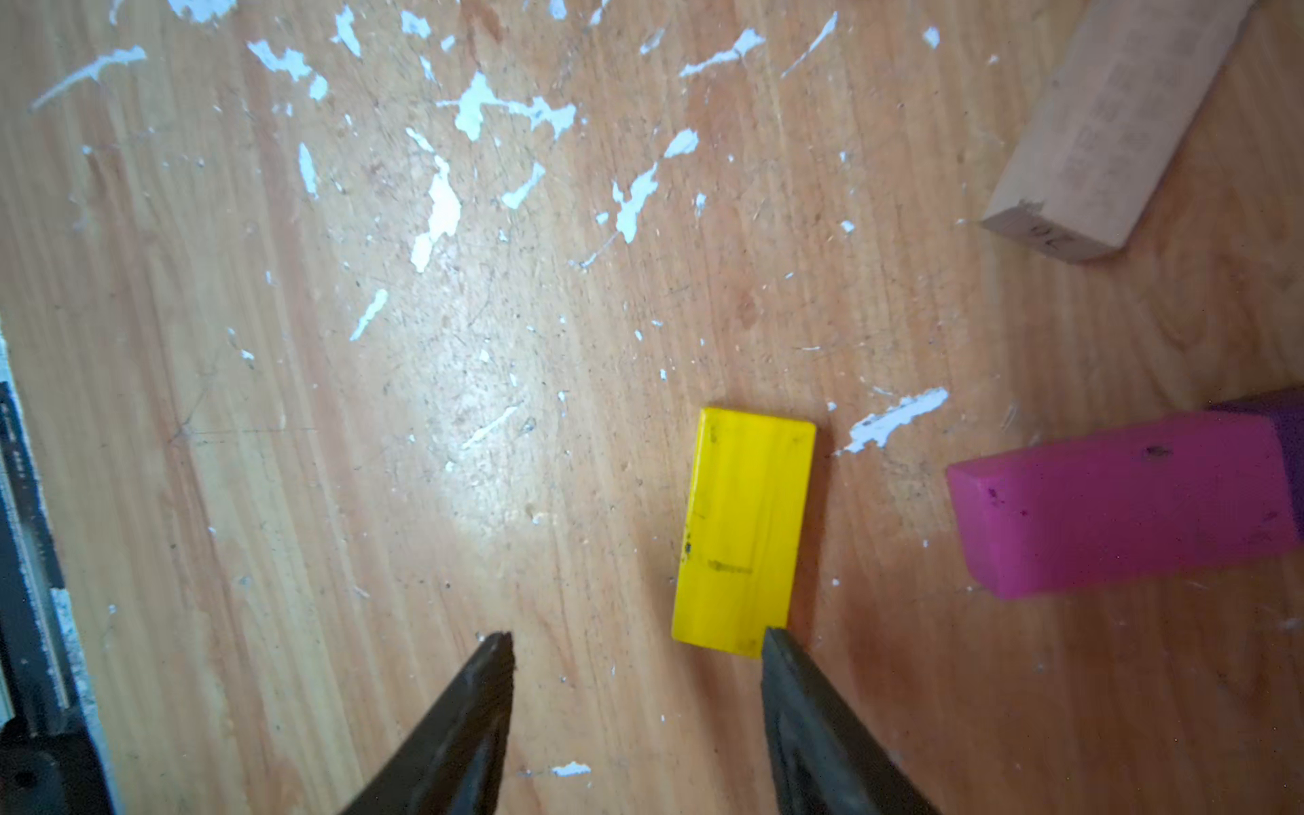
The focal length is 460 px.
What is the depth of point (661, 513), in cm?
13.7
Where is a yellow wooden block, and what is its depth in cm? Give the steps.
Location: (754, 451)
Edge pixels: (723, 650), (759, 416)
Apparent size = sqrt((759 - 723)**2 + (650 - 416)**2) = 237 px
Real size ~ 6.0 cm
Depth = focal length * real size / apparent size = 460 * 6.0 / 237 = 11.6 cm
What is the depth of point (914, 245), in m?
0.122
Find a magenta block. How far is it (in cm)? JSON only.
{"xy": [1165, 496], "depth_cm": 10.4}
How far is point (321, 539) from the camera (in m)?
0.155
